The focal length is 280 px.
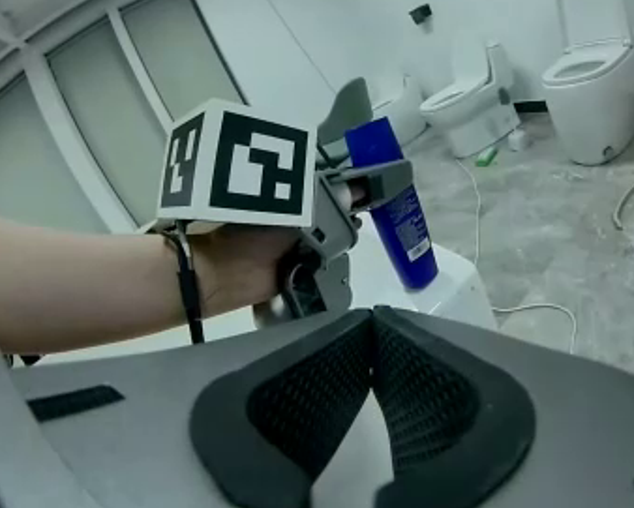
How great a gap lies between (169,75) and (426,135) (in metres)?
2.632

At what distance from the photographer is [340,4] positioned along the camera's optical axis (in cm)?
232.0

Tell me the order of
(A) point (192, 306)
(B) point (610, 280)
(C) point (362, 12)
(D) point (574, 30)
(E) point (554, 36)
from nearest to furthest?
(A) point (192, 306) → (B) point (610, 280) → (D) point (574, 30) → (E) point (554, 36) → (C) point (362, 12)

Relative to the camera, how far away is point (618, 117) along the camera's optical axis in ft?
2.261

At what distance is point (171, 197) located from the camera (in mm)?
152

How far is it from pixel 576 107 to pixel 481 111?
28.84 inches

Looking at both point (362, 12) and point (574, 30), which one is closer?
point (574, 30)

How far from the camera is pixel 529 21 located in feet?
3.424

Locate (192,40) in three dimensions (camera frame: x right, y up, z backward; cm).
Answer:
(-138.8, 204.2, -230.2)

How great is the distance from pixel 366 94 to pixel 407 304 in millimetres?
1466

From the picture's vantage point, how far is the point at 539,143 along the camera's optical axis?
122.2 cm

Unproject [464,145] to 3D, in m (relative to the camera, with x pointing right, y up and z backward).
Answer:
(0.931, 0.659, -1.538)

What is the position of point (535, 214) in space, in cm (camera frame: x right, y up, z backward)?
(88.3, 11.3, -94.5)

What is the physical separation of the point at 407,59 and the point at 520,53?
124.8 cm

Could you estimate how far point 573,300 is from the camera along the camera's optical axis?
0.649 meters

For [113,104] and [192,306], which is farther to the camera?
[113,104]

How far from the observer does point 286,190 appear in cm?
15.3

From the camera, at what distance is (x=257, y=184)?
0.146 metres

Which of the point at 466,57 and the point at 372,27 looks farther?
the point at 372,27

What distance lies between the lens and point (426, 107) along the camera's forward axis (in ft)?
4.926

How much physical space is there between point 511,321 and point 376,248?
1.974 ft

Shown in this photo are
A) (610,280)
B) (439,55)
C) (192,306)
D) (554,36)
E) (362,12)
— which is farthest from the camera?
(362,12)

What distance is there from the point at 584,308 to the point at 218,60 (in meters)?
3.338
